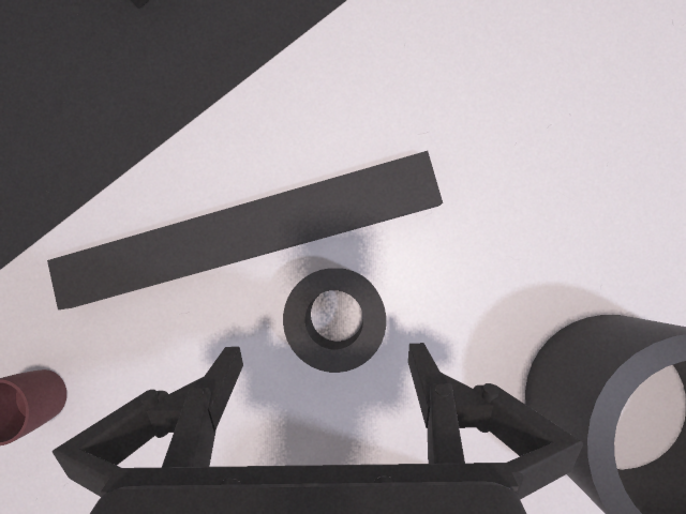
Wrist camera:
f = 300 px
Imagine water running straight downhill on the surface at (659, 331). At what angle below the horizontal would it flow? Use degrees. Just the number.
90
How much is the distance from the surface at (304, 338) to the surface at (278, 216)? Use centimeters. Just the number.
7.2
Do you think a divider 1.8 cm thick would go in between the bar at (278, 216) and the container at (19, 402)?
yes
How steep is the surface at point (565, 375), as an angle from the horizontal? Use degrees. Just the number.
90
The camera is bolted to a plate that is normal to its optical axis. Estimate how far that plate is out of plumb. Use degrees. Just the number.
86
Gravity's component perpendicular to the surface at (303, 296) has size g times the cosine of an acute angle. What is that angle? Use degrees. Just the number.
0
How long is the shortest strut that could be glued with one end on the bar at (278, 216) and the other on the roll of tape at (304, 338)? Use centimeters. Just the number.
1.9
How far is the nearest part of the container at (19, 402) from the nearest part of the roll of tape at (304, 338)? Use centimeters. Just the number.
15.0
